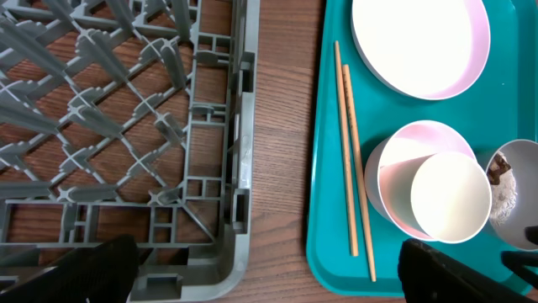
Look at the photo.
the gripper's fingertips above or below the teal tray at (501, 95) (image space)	Below.
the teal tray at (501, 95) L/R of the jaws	Right.
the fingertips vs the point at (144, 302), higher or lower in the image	Higher.
